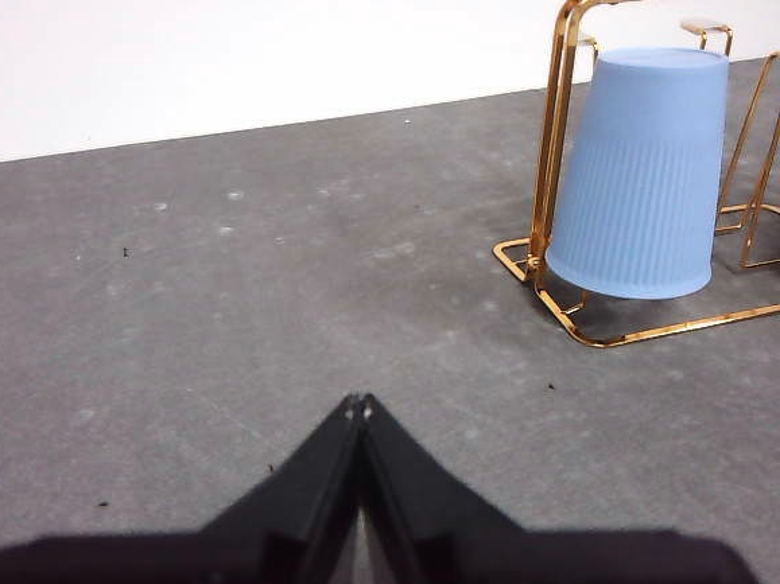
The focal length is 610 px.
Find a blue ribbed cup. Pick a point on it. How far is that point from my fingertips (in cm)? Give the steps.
Where the fingertips would meet: at (358, 414), depth ≈ 13.3 cm
Blue ribbed cup: at (637, 193), depth ≈ 28.0 cm
Ahead = object depth - fingertip depth = 28.0 - 13.3 = 14.7 cm
Right of the fingertips ≈ 12.7 cm
Down from the fingertips ≈ -7.2 cm
Distance = √(ahead² + right² + down²) = √(14.7² + 12.7² + (-7.2)²) = 20.7 cm
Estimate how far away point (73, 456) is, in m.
0.279
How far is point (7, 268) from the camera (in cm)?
43.4
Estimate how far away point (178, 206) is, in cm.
51.7
